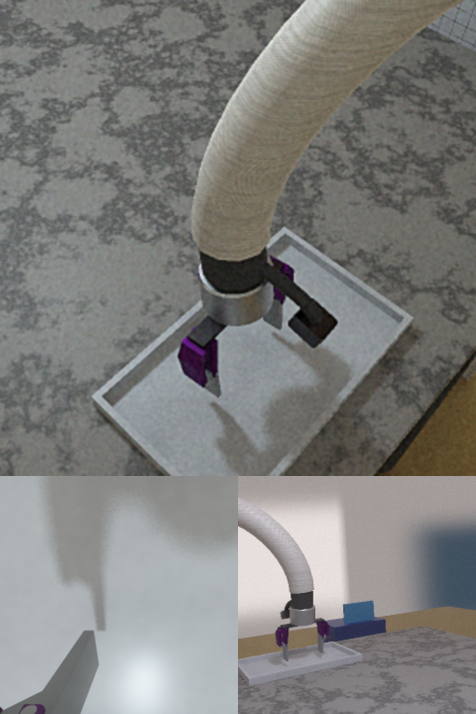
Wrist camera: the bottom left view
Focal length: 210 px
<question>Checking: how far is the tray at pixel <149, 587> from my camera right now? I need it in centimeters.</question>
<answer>12.3 centimeters</answer>
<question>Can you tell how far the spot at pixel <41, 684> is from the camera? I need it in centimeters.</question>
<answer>15.4 centimeters</answer>
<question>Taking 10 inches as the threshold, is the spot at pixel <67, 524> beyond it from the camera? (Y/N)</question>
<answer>N</answer>
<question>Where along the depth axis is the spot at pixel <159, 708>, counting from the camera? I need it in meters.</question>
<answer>0.144 meters</answer>
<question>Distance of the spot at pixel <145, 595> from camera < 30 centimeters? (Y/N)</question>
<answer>Y</answer>
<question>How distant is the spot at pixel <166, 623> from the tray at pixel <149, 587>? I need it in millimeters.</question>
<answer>26 millimeters</answer>
